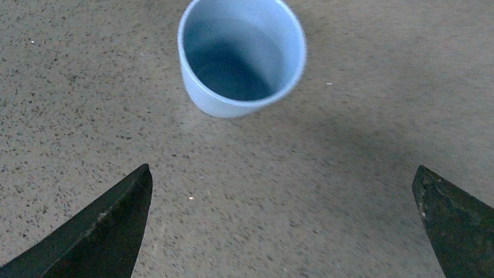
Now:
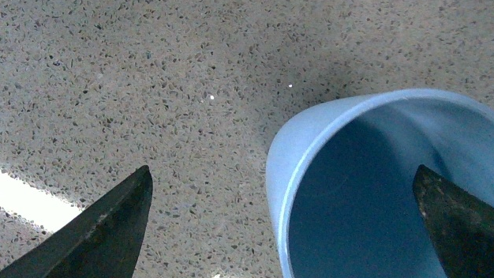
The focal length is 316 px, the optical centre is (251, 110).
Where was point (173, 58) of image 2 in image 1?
[116, 33]
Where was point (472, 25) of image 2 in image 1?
[301, 3]
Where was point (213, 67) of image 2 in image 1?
[144, 37]
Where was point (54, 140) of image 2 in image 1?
[34, 92]
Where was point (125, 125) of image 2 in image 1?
[86, 78]
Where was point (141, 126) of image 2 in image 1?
[98, 77]
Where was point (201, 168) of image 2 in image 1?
[143, 101]
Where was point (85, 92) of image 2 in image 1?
[56, 59]
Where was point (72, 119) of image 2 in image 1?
[46, 77]
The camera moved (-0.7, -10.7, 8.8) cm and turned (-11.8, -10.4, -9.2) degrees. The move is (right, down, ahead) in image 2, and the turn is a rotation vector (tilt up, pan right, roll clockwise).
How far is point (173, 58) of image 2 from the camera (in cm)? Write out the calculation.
Same point in image 1: (116, 33)
Lens distortion: small
Corrected for the turn = (116, 33) rotated by (11.8, 10.4, 9.2) degrees = (191, -51)
Shift in y = -51 - 58 = -109 px
Pixels from centre = -51 - 110 = -161 px
Depth = (focal length * move down - pixels from centre * move ahead) / shift = (316 * (-10.7) - (-161) * 8.8) / (-109) = (-3381.2 - (-1416.8)) / (-109) = -1964.4 / (-109) = 18.0 cm
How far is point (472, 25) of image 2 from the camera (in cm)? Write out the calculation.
Same point in image 1: (301, 3)
Lens distortion: small
Corrected for the turn = (301, 3) rotated by (11.8, 10.4, 9.2) degrees = (396, -68)
Shift in y = -68 - 25 = -93 px
Pixels from centre = -68 - 110 = -178 px
Depth = (focal length * move down - pixels from centre * move ahead) / shift = (316 * (-10.7) - (-178) * 8.8) / (-93) = (-3381.2 - (-1566.4)) / (-93) = -1814.8 / (-93) = 19.5 cm
